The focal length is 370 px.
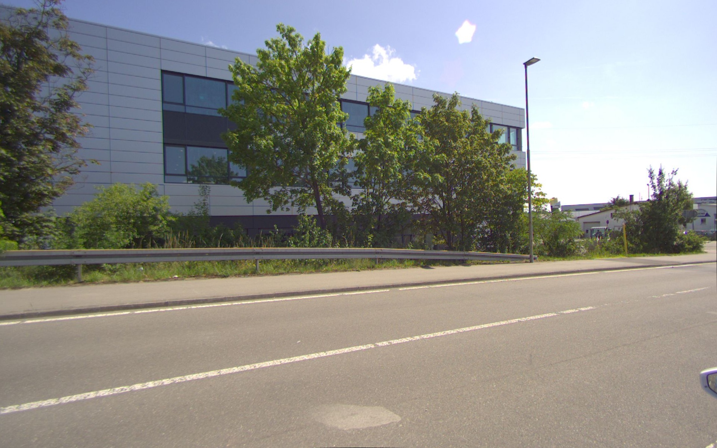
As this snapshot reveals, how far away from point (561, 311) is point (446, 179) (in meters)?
10.2

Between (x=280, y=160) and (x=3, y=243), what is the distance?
8967mm

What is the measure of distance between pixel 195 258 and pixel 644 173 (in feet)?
89.7

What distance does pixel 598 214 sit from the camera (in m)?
65.2

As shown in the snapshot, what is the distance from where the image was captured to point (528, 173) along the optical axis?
17.6 meters

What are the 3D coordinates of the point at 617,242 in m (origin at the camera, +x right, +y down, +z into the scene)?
(15.57, 0.91, 22.36)

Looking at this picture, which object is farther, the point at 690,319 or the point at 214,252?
the point at 214,252

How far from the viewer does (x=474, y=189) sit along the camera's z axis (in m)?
16.5

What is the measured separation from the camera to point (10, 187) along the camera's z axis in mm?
9432

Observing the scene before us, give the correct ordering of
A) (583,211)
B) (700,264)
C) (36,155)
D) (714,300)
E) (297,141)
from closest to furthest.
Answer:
1. (714,300)
2. (36,155)
3. (297,141)
4. (700,264)
5. (583,211)

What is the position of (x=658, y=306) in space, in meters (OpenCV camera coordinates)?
(5.84, 1.50, 7.23)

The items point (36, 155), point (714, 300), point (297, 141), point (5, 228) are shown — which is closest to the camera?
point (714, 300)

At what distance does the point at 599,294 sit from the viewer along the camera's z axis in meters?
8.47

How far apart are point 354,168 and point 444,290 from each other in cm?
788

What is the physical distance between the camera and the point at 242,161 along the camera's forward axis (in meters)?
13.0

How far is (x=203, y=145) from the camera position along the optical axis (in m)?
23.7

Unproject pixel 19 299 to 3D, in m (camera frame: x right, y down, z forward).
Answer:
(-6.05, 1.24, 6.52)

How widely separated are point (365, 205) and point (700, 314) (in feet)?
34.9

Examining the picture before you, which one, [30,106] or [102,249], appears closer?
[102,249]

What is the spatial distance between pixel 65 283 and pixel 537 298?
10.1 m

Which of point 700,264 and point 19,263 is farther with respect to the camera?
point 700,264

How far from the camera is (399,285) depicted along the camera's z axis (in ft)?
30.5

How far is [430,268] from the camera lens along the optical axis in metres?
11.9
